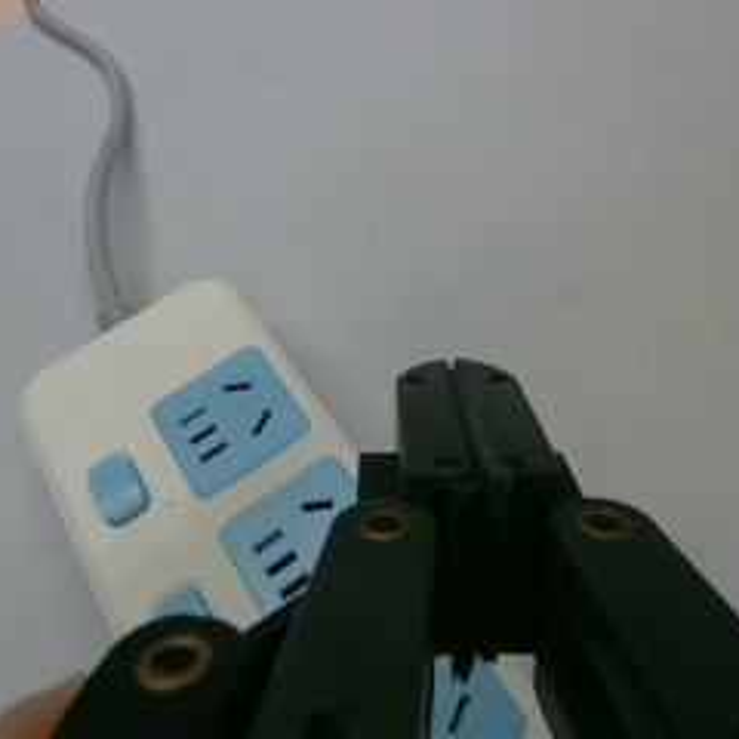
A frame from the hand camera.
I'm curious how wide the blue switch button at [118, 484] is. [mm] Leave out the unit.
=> 12
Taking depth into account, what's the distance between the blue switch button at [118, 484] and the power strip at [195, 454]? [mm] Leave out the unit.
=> 20
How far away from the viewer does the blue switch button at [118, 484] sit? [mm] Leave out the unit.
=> 171
